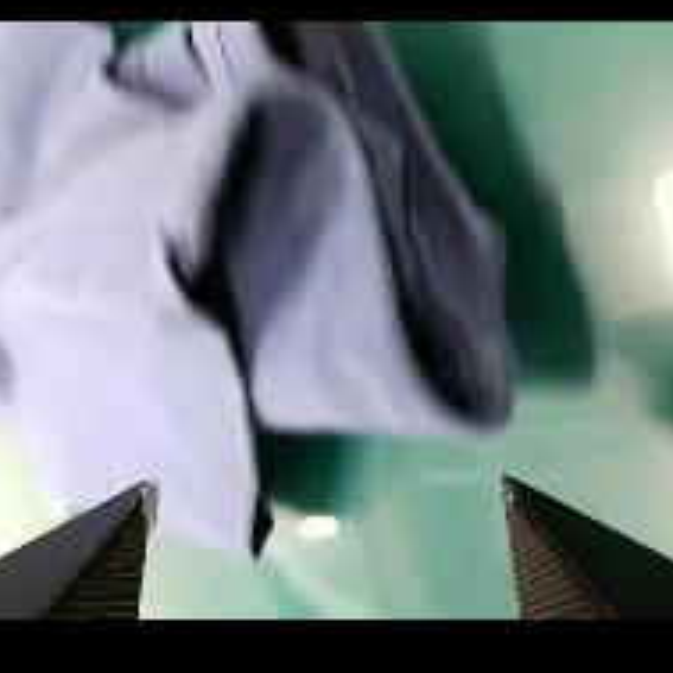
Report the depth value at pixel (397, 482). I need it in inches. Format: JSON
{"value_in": 10.1}
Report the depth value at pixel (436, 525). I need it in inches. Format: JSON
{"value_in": 9.8}
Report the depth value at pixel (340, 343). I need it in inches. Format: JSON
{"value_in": 8.0}
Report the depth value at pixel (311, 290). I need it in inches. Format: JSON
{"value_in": 8.0}
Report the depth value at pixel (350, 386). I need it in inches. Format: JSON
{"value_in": 8.1}
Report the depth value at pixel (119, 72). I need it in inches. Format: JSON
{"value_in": 10.7}
